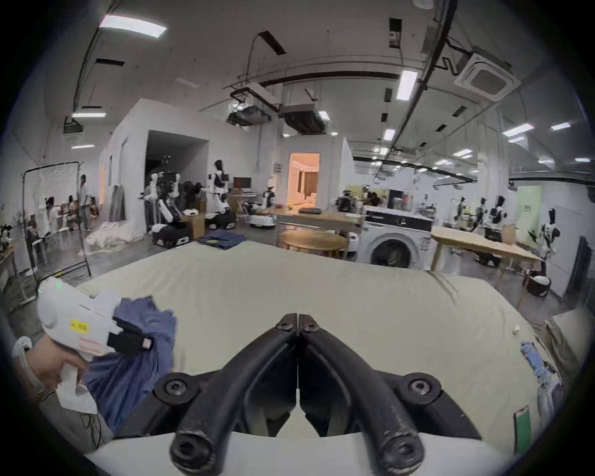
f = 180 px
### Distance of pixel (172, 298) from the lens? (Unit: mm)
The depth is 494 mm.

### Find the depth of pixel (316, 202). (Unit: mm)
That's 6511 mm.

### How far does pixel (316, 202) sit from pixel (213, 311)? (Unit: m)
Looks like 6.303 m.

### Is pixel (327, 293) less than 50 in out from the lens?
Yes

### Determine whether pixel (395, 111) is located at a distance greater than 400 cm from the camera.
Yes

